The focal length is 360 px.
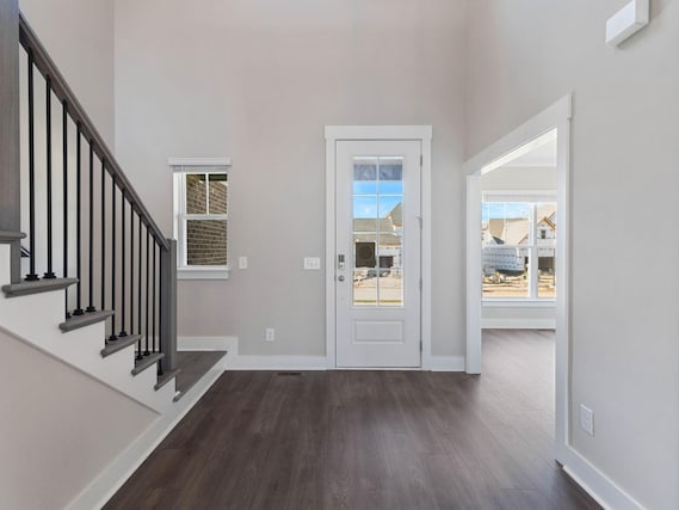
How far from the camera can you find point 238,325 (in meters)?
3.73

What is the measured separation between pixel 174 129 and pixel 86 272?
1673 millimetres

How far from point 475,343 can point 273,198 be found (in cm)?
253

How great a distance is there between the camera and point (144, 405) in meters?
2.12

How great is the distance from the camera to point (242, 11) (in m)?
3.66

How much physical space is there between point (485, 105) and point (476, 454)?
109 inches

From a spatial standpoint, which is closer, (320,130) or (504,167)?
(320,130)

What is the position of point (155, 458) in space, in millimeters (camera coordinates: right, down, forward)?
(-1108, 1220, 2133)

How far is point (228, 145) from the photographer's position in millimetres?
3700

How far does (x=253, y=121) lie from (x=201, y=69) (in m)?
0.76

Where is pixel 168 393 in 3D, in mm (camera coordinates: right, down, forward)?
(-1179, 954, 2447)

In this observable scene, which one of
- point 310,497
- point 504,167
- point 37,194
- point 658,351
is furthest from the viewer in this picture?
point 504,167

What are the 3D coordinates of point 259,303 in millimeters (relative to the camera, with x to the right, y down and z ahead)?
(-839, 510, 3734)

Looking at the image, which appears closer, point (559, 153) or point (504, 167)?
point (559, 153)

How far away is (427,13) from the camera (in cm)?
369

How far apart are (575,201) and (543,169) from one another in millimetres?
4532

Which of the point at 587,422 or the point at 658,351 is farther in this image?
the point at 587,422

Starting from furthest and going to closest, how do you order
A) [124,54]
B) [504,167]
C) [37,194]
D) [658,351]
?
[504,167], [124,54], [37,194], [658,351]

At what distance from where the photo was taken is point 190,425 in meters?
2.53

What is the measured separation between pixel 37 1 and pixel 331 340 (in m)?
3.84

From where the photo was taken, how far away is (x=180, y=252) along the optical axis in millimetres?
3772

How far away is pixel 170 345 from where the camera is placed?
258 centimetres

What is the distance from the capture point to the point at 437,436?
2447 mm
